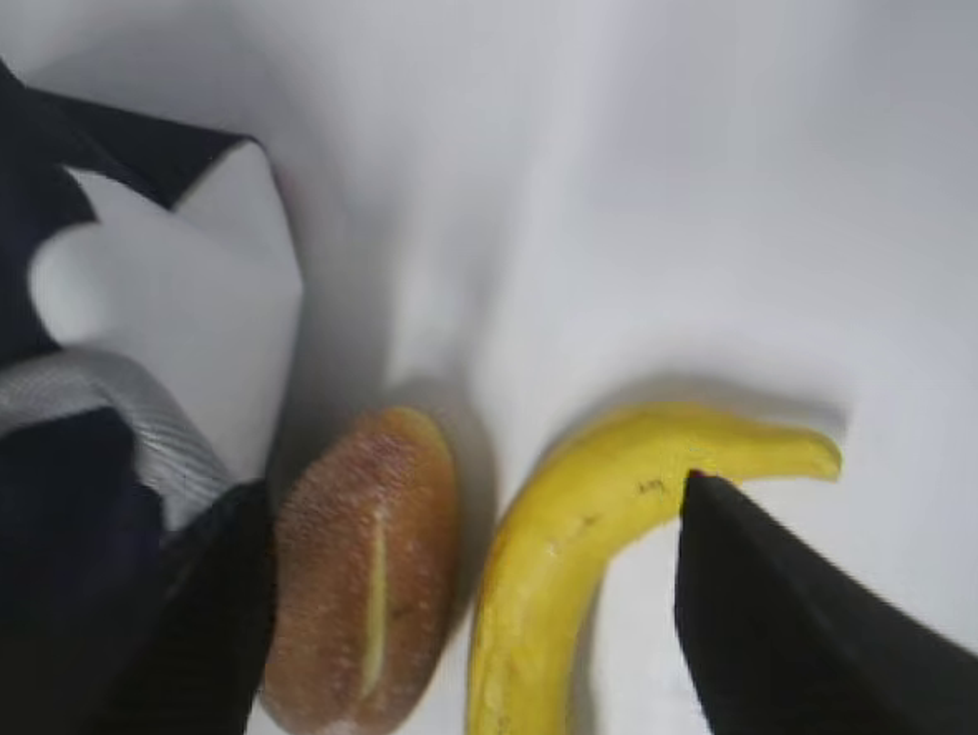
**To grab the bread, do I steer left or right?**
left

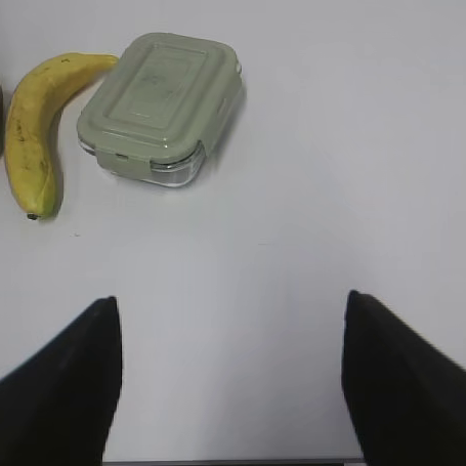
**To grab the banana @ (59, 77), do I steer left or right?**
left

